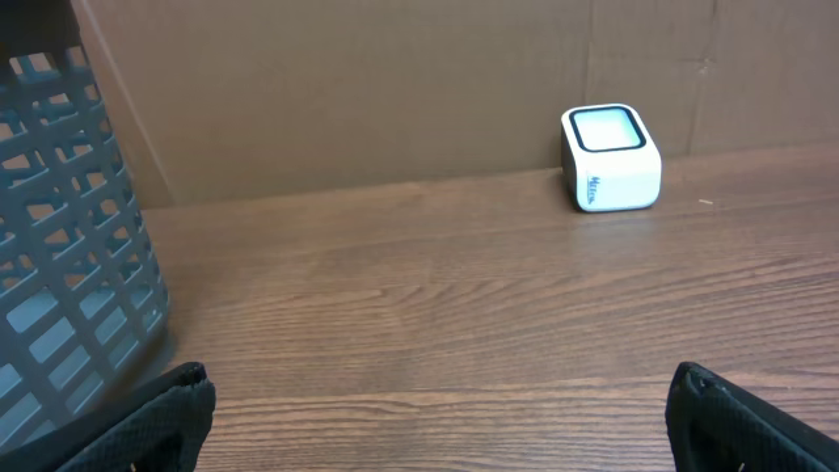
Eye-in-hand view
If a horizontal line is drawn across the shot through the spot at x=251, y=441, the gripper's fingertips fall above it.
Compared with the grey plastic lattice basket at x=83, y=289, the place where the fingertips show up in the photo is lower.
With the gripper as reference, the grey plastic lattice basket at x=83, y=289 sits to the left.
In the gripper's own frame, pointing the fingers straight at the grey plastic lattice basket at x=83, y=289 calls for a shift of 0.217 m left and 0.077 m down.
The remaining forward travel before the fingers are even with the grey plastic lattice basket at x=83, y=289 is 0.157 m.
